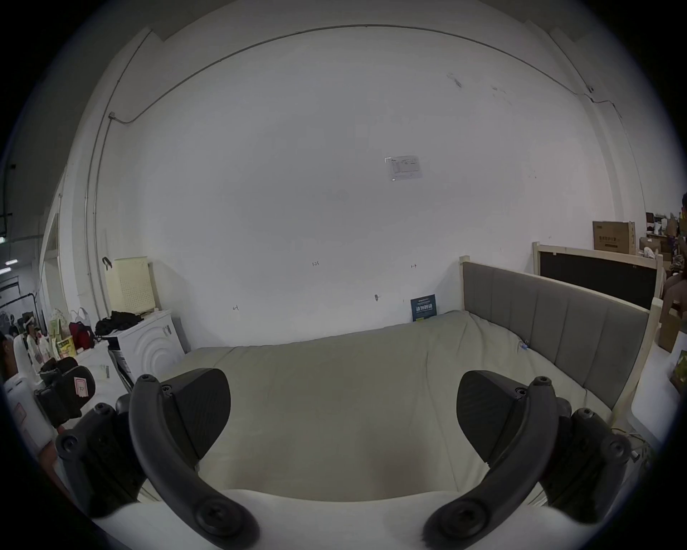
1. How far does the spot at pixel (460, 169) lie from the point of view of this shot? A rough figure will do. Write numbers in words.
One hundred thirteen centimetres.
2. How far off is the spot at pixel (208, 183) from the spot at pixel (470, 208)? A rough figure will do. Write numbers in words.
One hundred eighty-six centimetres.
3. Determine the distance from the spot at pixel (238, 257) to the spot at pixel (474, 214). A rough figure will do. Write numbers in words.
One hundred sixty-four centimetres.
4. 250 centimetres — is the spot at pixel (400, 219) closer than that to the camera? True or false?
True.
5. Q: distance between the spot at pixel (460, 169) and the spot at pixel (400, 219)? A rough figure will do. Write numbers in words.
Sixty centimetres.
6. I'd like the distance from the camera to the spot at pixel (238, 257). A rough figure will do. Write numbers in words.
One hundred twenty-six centimetres.
7. How far is the spot at pixel (474, 214) from where the picture was taken? A rough figure will do. Write numbers in words.
One hundred eighteen centimetres.
8. How far from the camera would you say the spot at pixel (208, 183) is? A rough figure will do. Write numbers in words.
One hundred seventeen centimetres.
